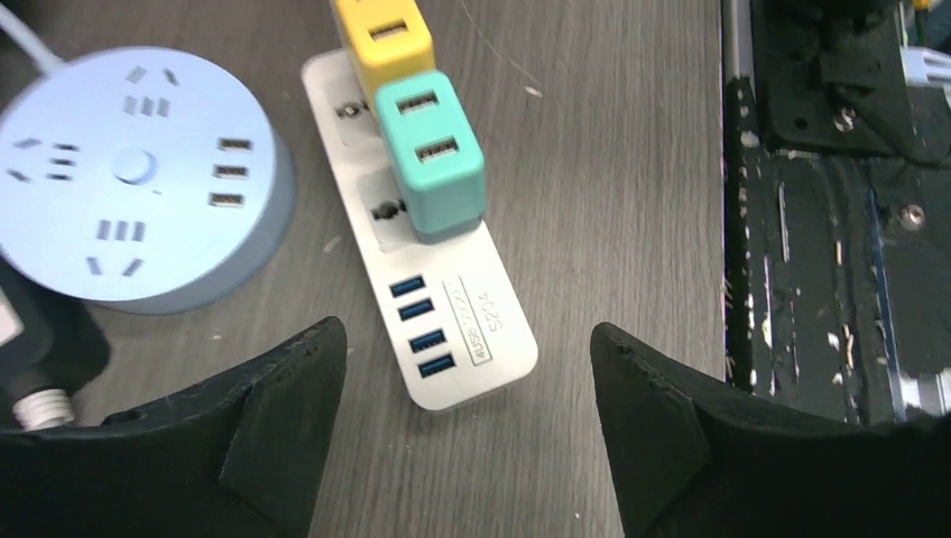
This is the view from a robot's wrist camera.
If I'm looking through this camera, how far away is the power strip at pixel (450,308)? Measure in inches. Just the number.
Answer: 7.0
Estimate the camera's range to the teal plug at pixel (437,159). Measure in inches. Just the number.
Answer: 5.7
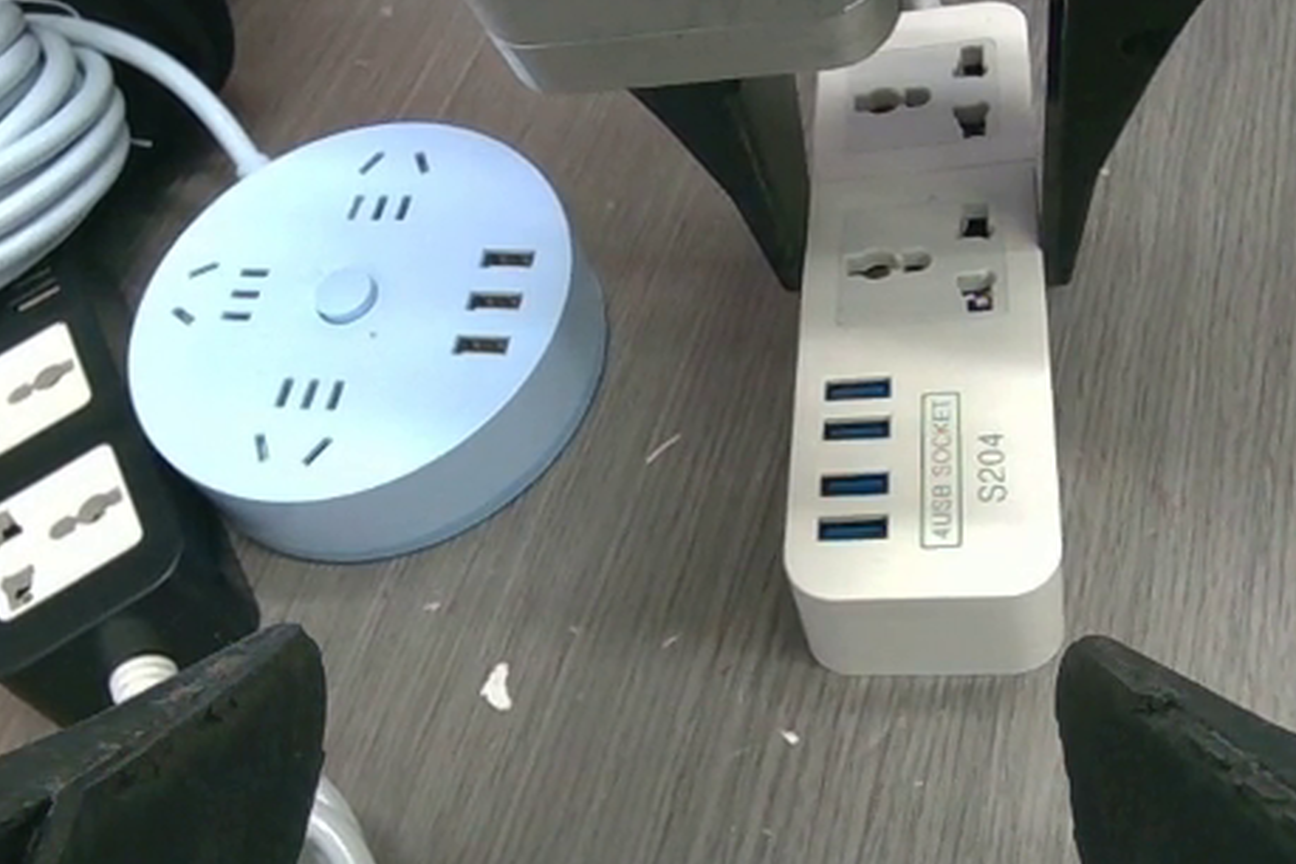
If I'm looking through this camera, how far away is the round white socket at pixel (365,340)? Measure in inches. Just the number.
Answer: 10.7
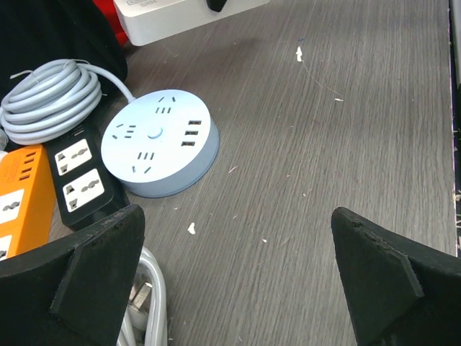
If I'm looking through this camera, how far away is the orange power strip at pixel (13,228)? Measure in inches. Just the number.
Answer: 10.4
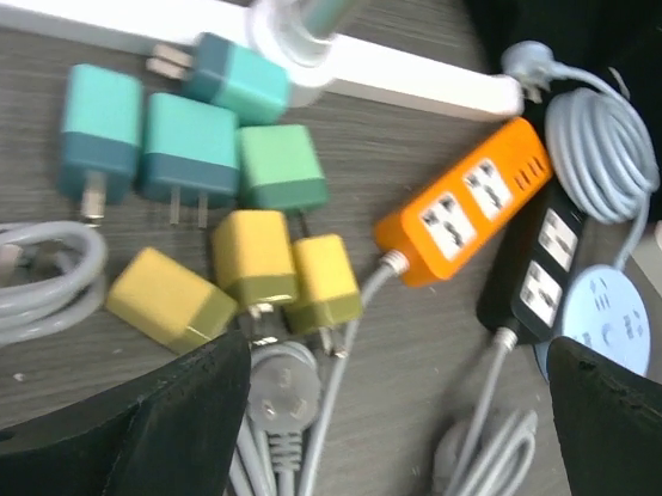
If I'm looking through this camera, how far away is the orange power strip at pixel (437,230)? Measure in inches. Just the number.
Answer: 12.4
